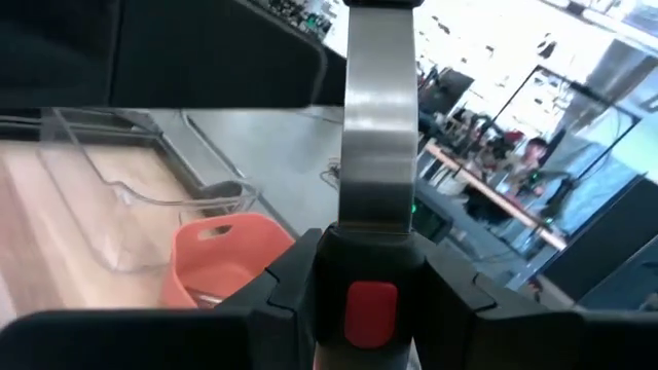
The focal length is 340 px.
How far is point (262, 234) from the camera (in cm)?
41.7
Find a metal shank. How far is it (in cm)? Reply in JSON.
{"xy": [380, 130], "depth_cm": 7.9}
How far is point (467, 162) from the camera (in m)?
2.995
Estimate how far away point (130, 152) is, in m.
0.504
